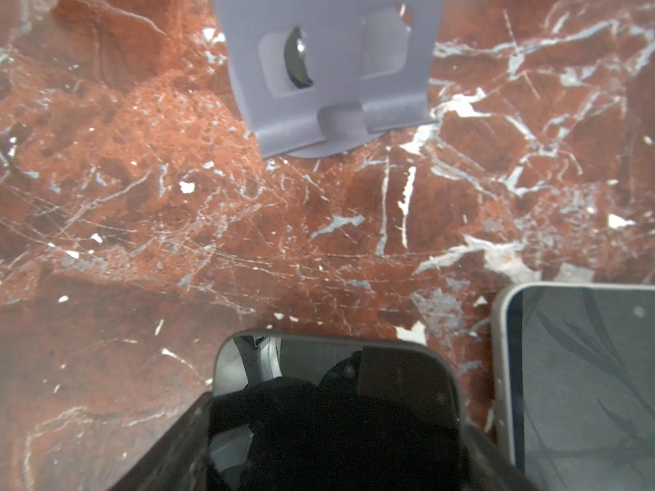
Operator: Locate a grey-purple stand with one point.
Robot: <331, 76>
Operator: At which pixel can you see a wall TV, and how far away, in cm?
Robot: not in this picture
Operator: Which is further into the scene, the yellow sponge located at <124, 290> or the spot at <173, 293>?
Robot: no yellow sponge in view
